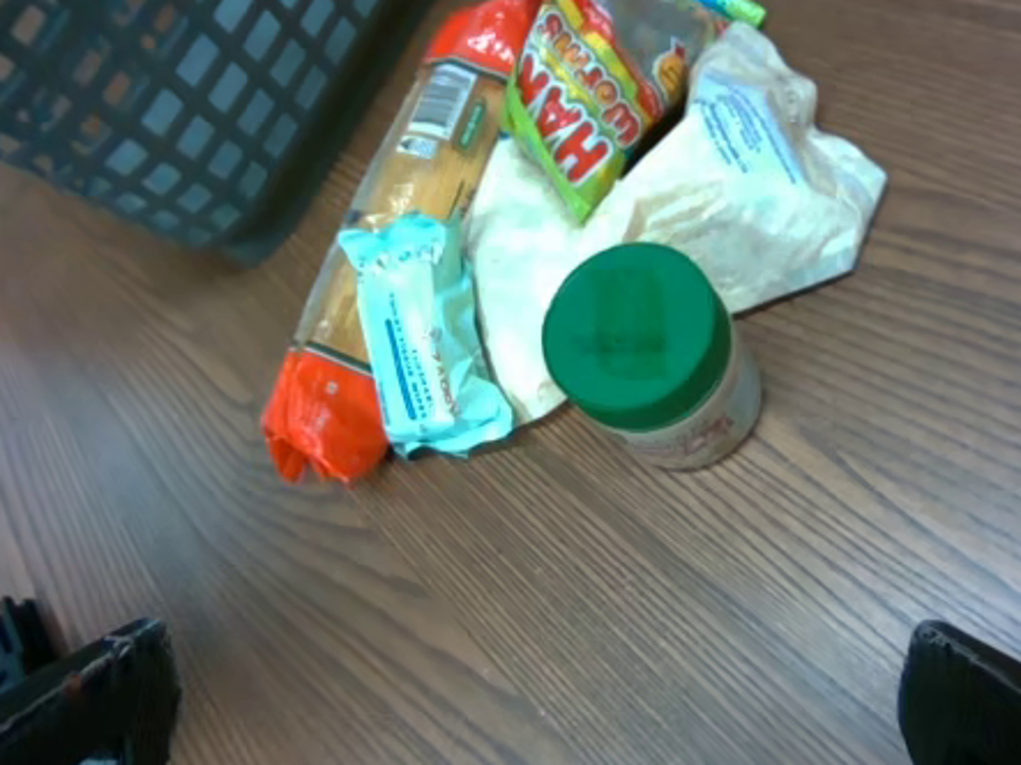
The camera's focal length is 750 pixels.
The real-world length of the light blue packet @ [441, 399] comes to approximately 12 cm.
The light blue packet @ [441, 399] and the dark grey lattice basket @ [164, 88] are 23 cm apart.
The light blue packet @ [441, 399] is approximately 5 cm in width.
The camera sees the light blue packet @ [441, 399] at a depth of 35 cm.
